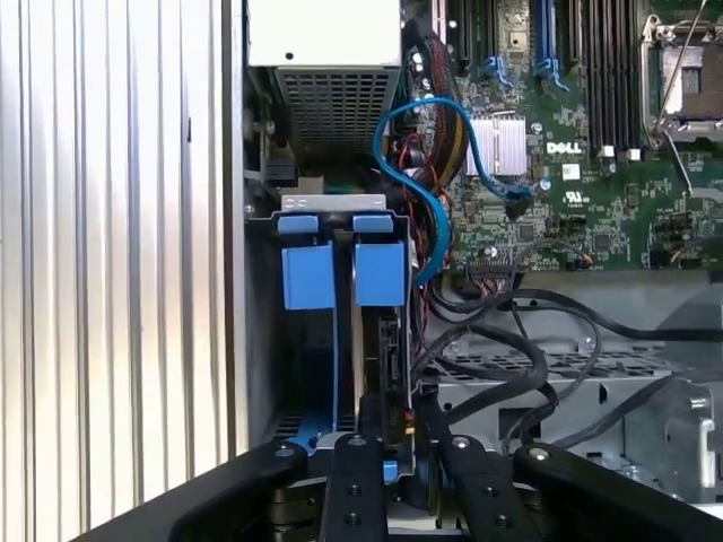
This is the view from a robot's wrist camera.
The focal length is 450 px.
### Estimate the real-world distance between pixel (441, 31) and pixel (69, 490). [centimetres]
42.6 centimetres

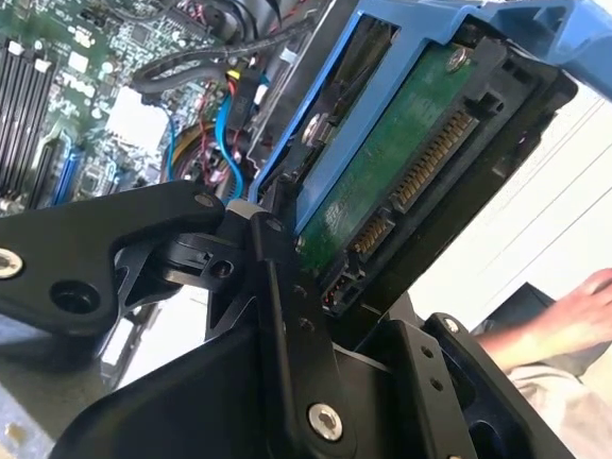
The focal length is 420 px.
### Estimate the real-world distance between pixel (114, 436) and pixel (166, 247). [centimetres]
5.2 centimetres

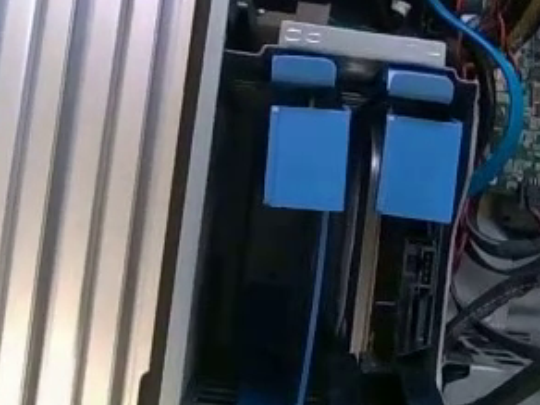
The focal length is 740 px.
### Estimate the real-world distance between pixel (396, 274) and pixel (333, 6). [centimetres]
16.3 centimetres

